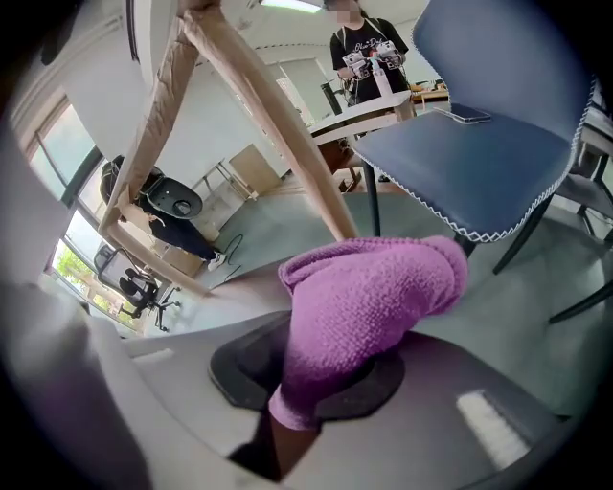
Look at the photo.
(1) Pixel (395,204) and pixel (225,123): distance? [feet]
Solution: Somewhere around 9.5 ft.
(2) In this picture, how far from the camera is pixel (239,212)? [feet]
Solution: 6.7 ft from the camera.
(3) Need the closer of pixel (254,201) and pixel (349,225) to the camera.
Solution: Pixel (349,225) is in front.
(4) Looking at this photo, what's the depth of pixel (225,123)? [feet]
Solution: Looks like 6.1 ft.
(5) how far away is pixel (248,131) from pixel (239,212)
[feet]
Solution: Best guess: 5.3 ft.
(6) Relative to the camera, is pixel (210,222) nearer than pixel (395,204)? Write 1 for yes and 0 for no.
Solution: 0
